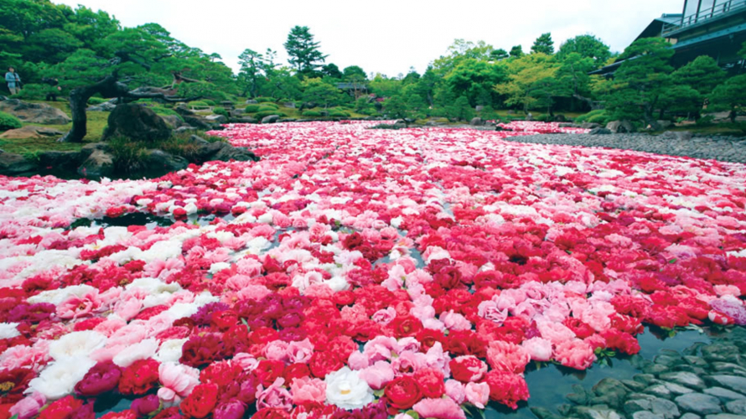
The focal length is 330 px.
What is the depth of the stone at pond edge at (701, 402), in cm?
164.3
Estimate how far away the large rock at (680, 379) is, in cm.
185.4
